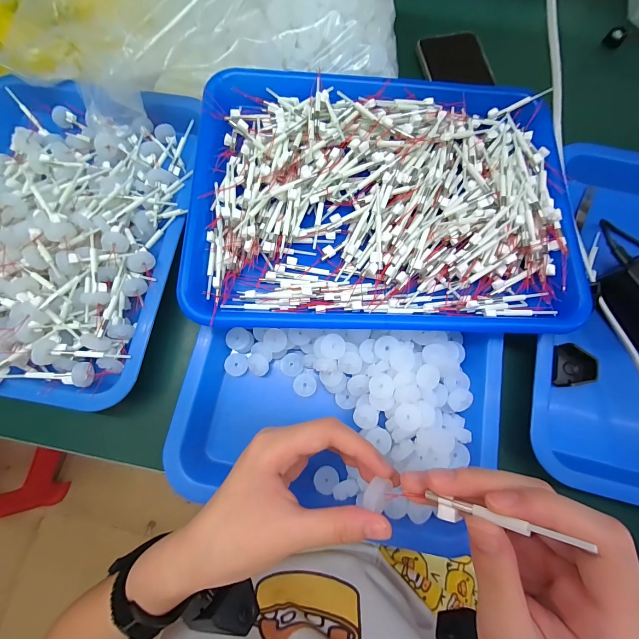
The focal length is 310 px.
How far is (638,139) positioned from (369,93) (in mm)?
375

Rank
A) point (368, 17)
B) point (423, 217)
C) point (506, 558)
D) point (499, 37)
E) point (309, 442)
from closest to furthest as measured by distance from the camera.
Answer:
point (506, 558) → point (309, 442) → point (423, 217) → point (368, 17) → point (499, 37)

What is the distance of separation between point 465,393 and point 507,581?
0.147 m

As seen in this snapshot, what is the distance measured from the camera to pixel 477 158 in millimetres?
286

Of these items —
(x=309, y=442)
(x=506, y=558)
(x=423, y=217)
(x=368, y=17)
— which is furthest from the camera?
(x=368, y=17)

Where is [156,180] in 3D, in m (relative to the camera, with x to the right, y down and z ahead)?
(-0.167, -0.143, 0.315)

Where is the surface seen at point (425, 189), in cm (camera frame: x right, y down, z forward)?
(9.0, -11.1, 26.1)

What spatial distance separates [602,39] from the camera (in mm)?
390

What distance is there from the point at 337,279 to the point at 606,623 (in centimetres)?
23.1

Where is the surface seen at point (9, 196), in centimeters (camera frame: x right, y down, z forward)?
(-26.7, -10.6, 26.5)

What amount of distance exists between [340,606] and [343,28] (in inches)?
23.19

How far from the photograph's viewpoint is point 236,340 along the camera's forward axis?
0.282 metres

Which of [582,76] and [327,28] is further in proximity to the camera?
[582,76]

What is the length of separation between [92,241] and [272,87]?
8.66 inches

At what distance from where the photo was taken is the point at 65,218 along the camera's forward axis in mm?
261

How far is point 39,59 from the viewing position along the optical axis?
0.321 meters

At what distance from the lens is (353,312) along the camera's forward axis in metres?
0.260

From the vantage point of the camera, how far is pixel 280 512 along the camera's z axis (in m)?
0.172

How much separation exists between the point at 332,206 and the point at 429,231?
0.290ft

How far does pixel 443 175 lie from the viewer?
0.271 metres

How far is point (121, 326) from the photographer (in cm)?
27.4

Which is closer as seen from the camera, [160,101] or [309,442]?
[309,442]
